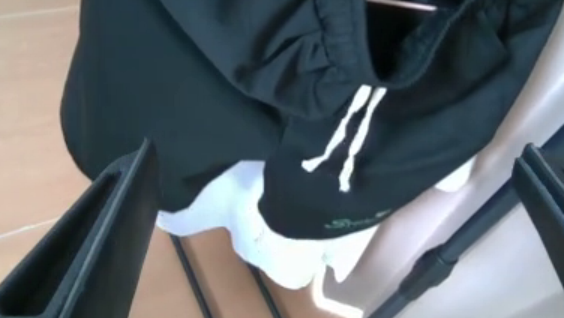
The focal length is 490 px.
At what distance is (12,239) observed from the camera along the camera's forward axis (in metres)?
1.24

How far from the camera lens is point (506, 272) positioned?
773 millimetres

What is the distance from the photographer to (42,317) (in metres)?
0.10

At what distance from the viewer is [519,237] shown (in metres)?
0.72

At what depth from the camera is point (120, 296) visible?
0.419 feet

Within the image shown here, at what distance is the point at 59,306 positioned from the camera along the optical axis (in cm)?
9.9

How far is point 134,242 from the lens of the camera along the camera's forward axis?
0.14 m

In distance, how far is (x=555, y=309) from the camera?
71.6 centimetres
